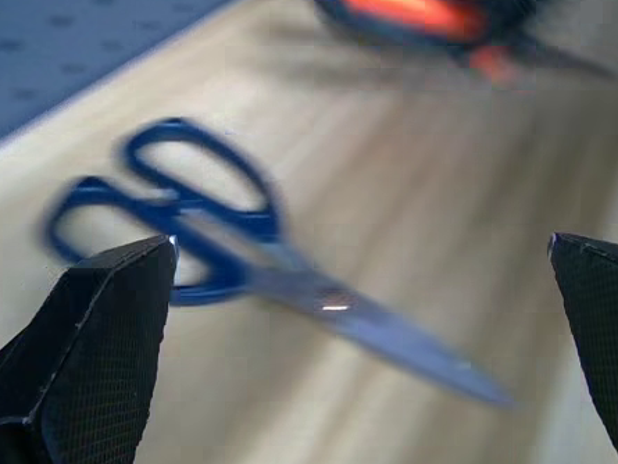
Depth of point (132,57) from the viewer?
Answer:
26.5 cm.
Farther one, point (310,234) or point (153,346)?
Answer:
Point (310,234).
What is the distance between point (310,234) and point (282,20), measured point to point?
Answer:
14.5 cm.
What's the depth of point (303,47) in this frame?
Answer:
28.1 cm.
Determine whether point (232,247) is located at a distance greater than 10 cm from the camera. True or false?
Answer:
True.
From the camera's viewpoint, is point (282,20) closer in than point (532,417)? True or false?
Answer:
False.
